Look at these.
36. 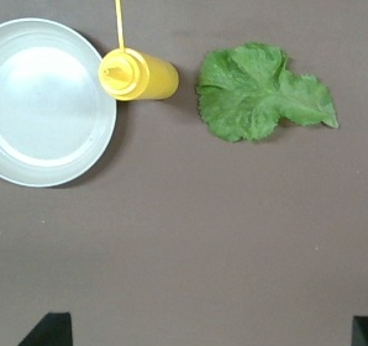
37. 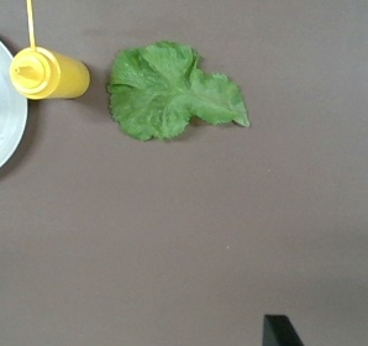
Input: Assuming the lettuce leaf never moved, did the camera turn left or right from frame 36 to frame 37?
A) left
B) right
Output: B
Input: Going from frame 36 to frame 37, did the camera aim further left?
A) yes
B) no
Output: B
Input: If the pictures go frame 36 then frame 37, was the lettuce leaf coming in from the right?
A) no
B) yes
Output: B
